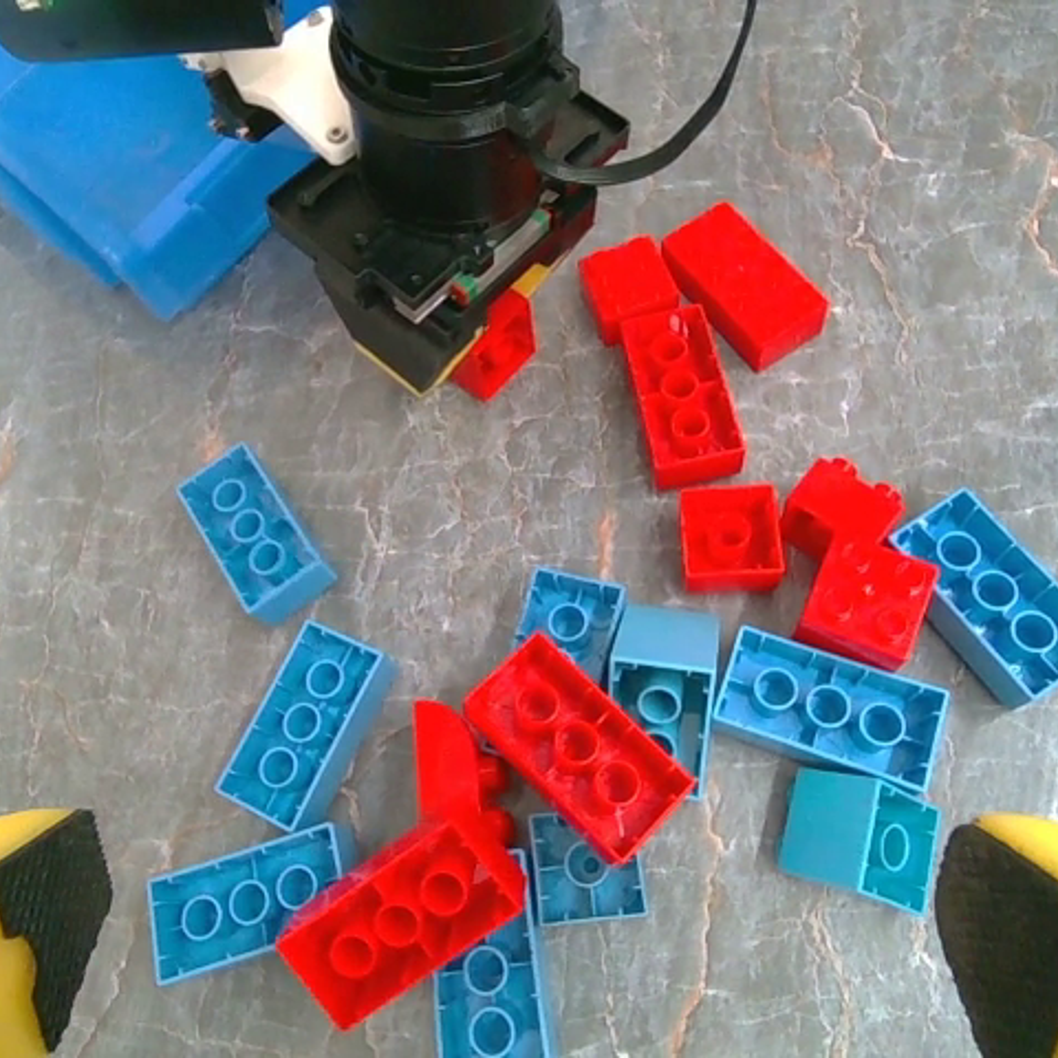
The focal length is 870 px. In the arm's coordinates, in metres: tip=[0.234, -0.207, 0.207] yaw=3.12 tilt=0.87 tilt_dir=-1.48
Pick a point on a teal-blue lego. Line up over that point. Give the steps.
Teal-blue lego: at (858, 836)
Spot straight below the gripper: (611, 891)
Offset right in the picture: about 0.070 m
Offset up in the picture: about 0.013 m
Picture right, in the arm's axes = (cos(yaw), sin(yaw)) = (cos(3.12), sin(3.12)) = (-1.000, 0.022)
Picture up, in the arm's axes = (-sin(yaw), cos(yaw)) = (-0.022, -1.000)
Move = offset right * picture right + offset up * picture up = 0.070 * (-1.000, 0.022) + 0.013 * (-0.022, -1.000) = (-0.070, -0.011) m
Target = tip + move = (0.234, -0.207) + (-0.070, -0.011) = (0.164, -0.218) m
Length of the move = sqrt((-0.070)^2 + (-0.011)^2) = 0.071 m
Lined up before the move (within 0.02 m)? 0.071 >= 0.02, so no
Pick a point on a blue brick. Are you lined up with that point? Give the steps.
Blue brick: at (1003, 616)
Spot straight below the gripper: (611, 891)
Offset right in the picture: about 0.126 m
Offset up in the picture: about 0.078 m
Picture right, in the arm's axes = (cos(yaw), sin(yaw)) = (cos(3.12), sin(3.12)) = (-1.000, 0.022)
Picture up, in the arm's axes = (-sin(yaw), cos(yaw)) = (-0.022, -1.000)
Move = offset right * picture right + offset up * picture up = 0.126 * (-1.000, 0.022) + 0.078 * (-0.022, -1.000) = (-0.128, -0.075) m
Target = tip + move = (0.234, -0.207) + (-0.128, -0.075) = (0.106, -0.282) m
Length of the move = sqrt((-0.128)^2 + (-0.075)^2) = 0.148 m
Lined up (within 0.02 m)? 0.148 >= 0.02, so no
